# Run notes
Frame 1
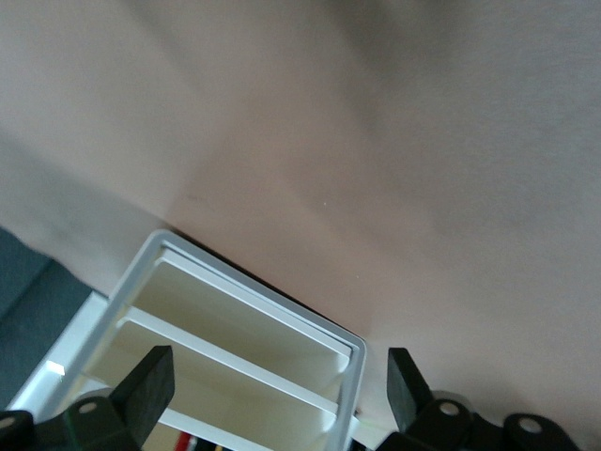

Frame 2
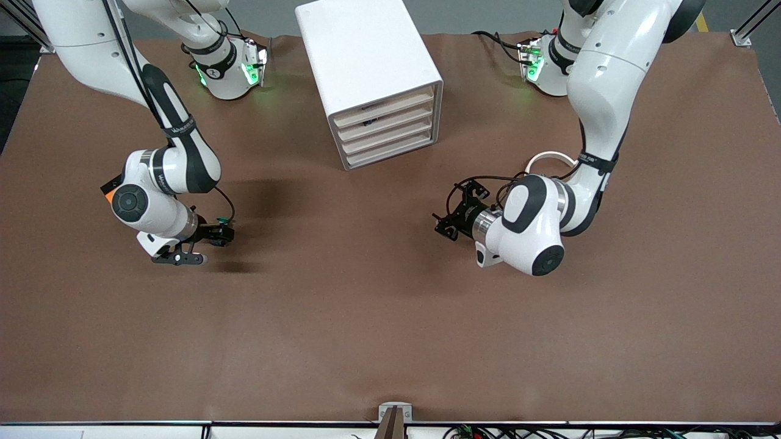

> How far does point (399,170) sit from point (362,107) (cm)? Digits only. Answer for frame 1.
4.5
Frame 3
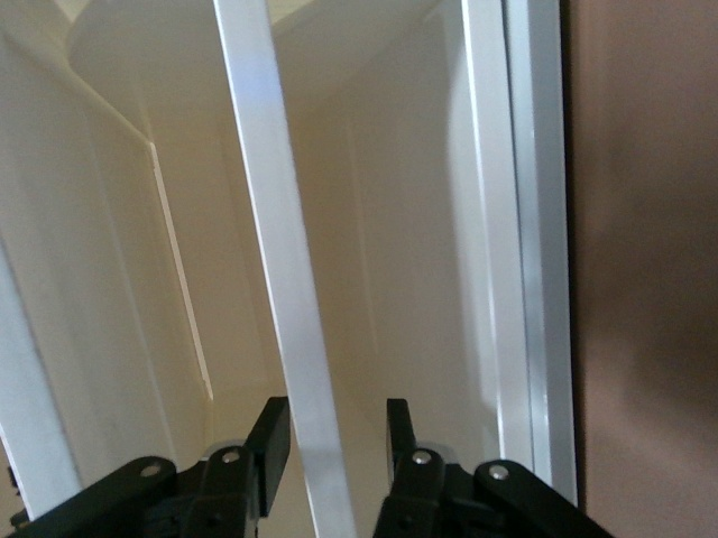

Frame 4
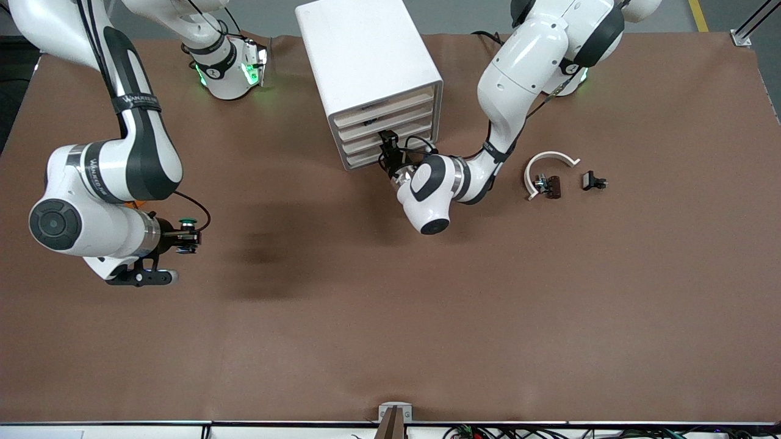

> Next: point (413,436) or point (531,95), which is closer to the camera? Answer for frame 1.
point (413,436)
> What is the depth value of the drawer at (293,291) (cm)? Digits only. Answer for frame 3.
10.6
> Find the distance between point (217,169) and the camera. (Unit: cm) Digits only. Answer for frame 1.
26.9
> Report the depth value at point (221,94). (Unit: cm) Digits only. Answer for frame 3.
24.9
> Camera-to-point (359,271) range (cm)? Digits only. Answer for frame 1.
31.9
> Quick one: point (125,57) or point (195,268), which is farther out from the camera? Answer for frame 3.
point (195,268)
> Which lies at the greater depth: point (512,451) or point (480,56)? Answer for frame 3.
point (512,451)
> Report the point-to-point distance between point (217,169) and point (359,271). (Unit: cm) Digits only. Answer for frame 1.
14.7
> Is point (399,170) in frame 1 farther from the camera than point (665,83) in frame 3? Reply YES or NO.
YES.
